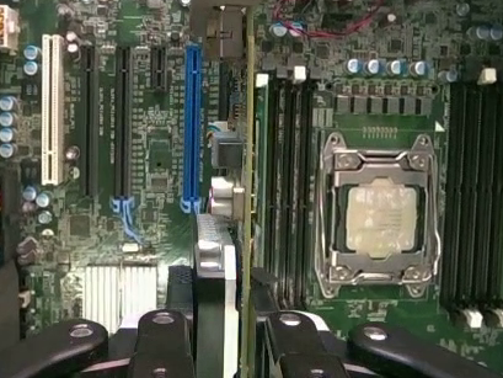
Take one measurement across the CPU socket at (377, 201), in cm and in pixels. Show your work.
Real size ≈ 8.3 cm
Edge pixels: (377, 149), (377, 283)
Size in pixels = 283 - 149 = 134 px
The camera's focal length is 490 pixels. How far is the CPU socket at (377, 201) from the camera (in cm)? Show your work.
Distance = focal length · real size / size in pixels = 490 · 8.3 / 134 = 30.4 cm
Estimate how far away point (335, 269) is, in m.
0.296
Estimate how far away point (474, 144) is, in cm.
29.5
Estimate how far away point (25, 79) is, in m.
0.283
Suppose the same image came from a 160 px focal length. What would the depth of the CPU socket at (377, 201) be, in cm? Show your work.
Distance = focal length · real size / size in pixels = 160 · 8.3 / 134 = 9.9 cm
